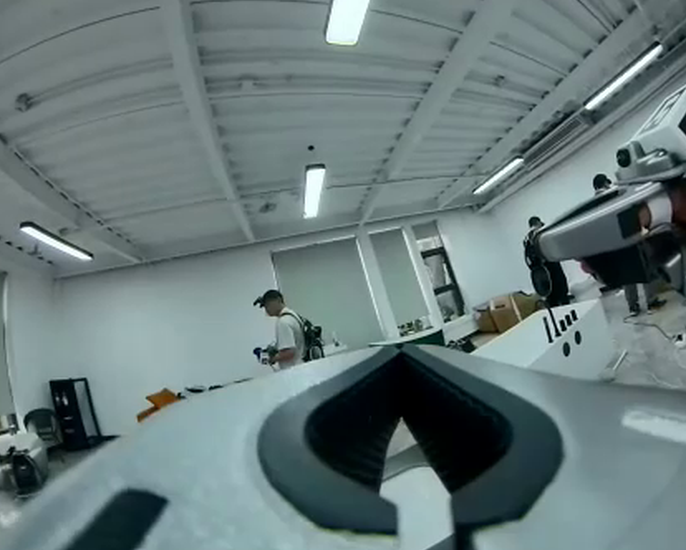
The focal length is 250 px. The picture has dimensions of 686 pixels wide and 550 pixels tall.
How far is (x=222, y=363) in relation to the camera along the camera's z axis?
3852 mm

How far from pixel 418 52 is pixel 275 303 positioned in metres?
2.500

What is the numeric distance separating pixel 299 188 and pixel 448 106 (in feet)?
6.777

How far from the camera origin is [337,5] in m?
0.809

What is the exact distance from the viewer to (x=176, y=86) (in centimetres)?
132.8

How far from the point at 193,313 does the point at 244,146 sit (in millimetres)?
2910

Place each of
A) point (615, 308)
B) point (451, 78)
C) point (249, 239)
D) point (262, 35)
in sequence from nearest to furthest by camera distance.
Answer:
point (262, 35) < point (451, 78) < point (615, 308) < point (249, 239)

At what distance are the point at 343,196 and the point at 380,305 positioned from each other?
1979 mm

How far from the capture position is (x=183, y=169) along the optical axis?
223.1 cm

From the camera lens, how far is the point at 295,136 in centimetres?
218.3

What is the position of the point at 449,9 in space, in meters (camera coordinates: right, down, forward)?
(0.645, -1.788, 0.996)

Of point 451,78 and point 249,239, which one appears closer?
point 451,78

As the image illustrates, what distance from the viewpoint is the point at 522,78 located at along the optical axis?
1.635 meters

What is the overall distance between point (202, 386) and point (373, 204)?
3.806 meters

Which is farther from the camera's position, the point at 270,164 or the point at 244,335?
the point at 244,335

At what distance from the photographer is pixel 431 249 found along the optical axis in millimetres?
4518

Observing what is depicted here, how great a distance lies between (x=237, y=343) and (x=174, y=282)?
1.423 meters

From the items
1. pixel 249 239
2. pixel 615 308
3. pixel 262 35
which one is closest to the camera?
pixel 262 35

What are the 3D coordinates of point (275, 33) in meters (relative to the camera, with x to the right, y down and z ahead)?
(-0.499, -1.442, 1.122)

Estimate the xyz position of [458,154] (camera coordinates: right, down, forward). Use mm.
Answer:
(1665, -1748, 3115)

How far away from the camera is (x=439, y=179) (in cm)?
372.2

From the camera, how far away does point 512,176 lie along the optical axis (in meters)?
3.743

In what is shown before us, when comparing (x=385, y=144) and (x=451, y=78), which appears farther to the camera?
(x=385, y=144)
